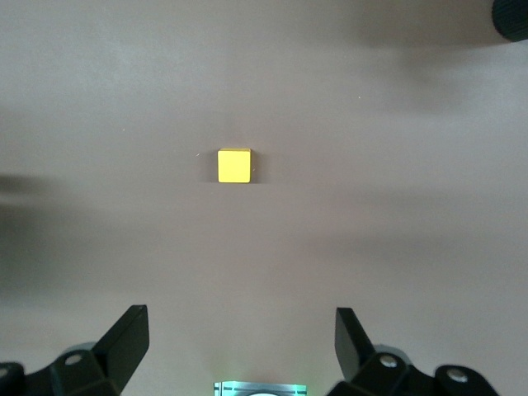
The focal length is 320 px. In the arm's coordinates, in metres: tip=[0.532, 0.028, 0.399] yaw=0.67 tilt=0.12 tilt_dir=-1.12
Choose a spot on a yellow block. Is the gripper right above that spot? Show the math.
Yellow block: pixel (233, 160)
Spot straight below the gripper: (263, 180)
Gap right in the picture ≈ -0.045 m
Gap up in the picture ≈ 0.042 m
Picture right, in the arm's axes = (cos(yaw), sin(yaw)) = (cos(0.67), sin(0.67)) = (0.784, 0.621)
Picture up, in the arm's axes = (-sin(yaw), cos(yaw)) = (-0.621, 0.784)
Move = gap right × picture right + gap up × picture up = -0.045 × (0.784, 0.621) + 0.042 × (-0.621, 0.784) = (-0.061, 0.005) m
Goal = tip + move = (0.532, 0.028) + (-0.061, 0.005) = (0.471, 0.033) m
Length of the move = √((-0.061)² + 0.005²) = 0.061 m
Lined up (within 0.02 m)? 0.061 ≥ 0.02, so no
